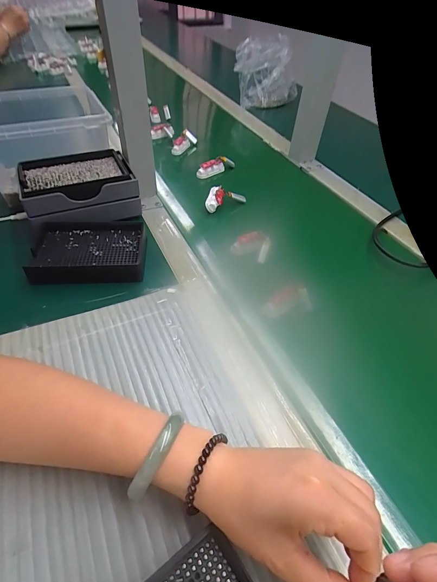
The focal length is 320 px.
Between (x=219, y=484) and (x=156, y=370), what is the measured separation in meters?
0.141

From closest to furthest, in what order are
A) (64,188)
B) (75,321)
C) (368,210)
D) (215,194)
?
1. (75,321)
2. (64,188)
3. (215,194)
4. (368,210)

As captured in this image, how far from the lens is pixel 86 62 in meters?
1.211

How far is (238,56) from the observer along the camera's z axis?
802mm

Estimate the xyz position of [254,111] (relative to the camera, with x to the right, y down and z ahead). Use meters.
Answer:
(0.095, -0.478, 0.847)

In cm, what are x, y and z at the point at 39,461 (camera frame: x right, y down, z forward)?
(-13.6, 13.0, 24.2)

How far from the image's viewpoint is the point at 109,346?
13.22 inches

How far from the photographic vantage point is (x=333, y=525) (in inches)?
6.79

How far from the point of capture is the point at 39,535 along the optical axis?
0.741 ft

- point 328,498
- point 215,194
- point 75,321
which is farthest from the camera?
point 215,194

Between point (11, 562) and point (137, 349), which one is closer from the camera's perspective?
point (11, 562)

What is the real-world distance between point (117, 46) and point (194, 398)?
1.262 ft

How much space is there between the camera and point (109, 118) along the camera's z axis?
18.04 inches

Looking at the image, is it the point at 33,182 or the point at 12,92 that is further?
the point at 12,92

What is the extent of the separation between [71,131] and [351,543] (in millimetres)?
537

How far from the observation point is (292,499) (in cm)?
17.8

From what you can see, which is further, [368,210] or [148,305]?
[368,210]

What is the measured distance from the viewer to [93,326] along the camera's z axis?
0.352m

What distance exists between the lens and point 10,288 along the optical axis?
52.4 centimetres

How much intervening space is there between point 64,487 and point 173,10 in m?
2.632

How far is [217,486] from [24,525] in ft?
0.486

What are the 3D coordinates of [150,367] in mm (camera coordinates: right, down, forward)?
(-69, 77, 323)

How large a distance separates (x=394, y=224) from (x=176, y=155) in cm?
43.8
